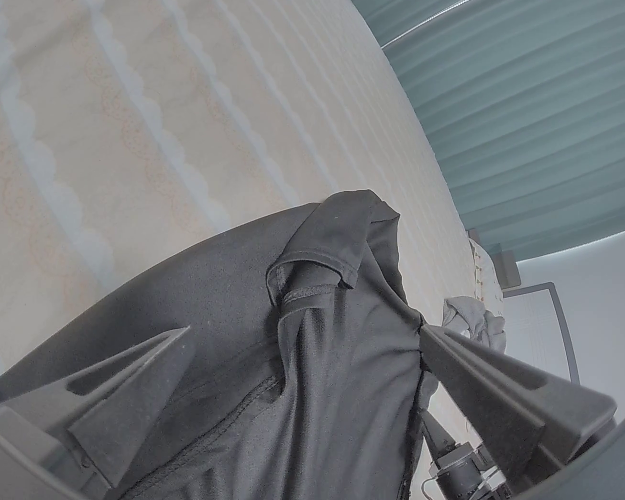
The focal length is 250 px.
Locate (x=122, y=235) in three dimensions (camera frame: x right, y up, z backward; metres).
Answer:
(-0.103, 0.004, -0.114)

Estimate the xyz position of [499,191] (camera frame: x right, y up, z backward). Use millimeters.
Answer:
(1194, 332, -1324)

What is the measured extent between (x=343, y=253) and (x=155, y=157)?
16.1cm

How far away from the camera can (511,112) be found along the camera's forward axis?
1.02 metres

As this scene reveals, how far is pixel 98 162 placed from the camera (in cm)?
10.5

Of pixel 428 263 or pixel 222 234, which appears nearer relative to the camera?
pixel 222 234

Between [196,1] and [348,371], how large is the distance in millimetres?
402

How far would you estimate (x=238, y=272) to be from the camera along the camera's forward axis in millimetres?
157

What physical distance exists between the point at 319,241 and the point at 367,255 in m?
0.09

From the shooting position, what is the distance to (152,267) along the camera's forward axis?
0.12m

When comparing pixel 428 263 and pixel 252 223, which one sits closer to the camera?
pixel 252 223

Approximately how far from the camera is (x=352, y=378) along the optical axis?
9.28 inches

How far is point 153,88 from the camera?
0.13 m

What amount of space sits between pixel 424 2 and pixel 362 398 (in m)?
1.67

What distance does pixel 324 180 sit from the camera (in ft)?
0.89

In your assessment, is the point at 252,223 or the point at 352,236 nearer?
the point at 252,223

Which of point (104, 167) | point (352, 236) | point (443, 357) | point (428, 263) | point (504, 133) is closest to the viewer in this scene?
point (443, 357)

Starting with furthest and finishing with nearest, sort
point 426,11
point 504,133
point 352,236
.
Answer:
point 504,133, point 426,11, point 352,236

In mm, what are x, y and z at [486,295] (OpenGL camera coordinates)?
(795, -232, -1010)

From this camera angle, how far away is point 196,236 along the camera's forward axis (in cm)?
14.9

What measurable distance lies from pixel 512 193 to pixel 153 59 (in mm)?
1824

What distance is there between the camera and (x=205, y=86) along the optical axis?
165mm

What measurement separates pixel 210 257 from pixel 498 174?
5.610 feet
